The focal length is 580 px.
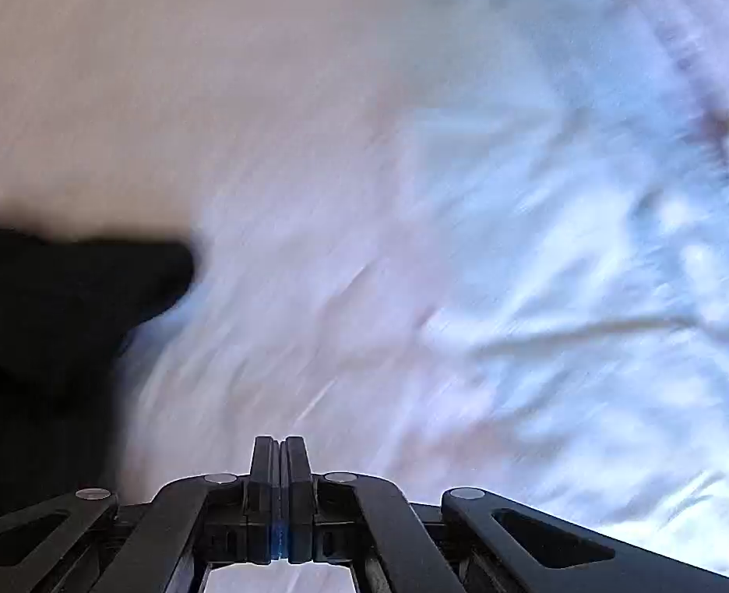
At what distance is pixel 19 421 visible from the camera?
1.120 ft

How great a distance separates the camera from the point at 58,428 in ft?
1.144

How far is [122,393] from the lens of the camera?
1.245 feet

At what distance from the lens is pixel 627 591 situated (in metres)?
0.061

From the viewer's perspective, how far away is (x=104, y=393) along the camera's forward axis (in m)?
0.373

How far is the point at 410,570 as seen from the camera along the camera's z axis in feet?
0.229

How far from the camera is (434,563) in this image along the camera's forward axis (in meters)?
0.071
